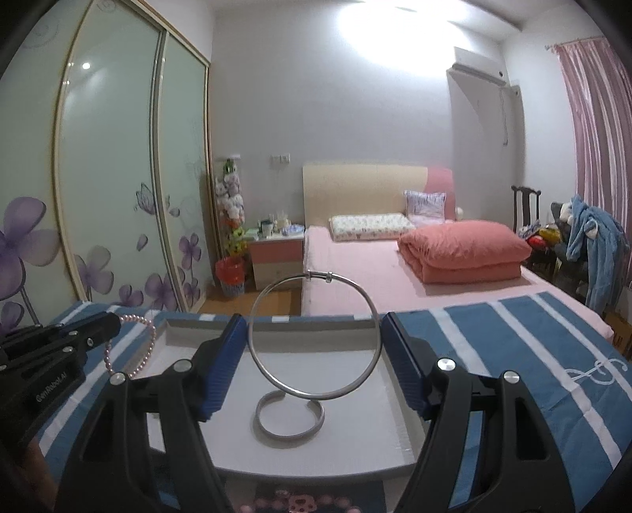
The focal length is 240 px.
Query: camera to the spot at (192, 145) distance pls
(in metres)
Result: About 1.69 m.
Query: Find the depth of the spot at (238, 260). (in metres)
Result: About 2.03 m.
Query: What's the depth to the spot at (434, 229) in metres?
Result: About 1.21 m.
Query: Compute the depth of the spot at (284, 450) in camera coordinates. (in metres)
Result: About 0.16 m.
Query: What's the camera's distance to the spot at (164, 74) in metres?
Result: About 1.07 m.
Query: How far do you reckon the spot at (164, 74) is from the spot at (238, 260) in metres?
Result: About 1.65 m.
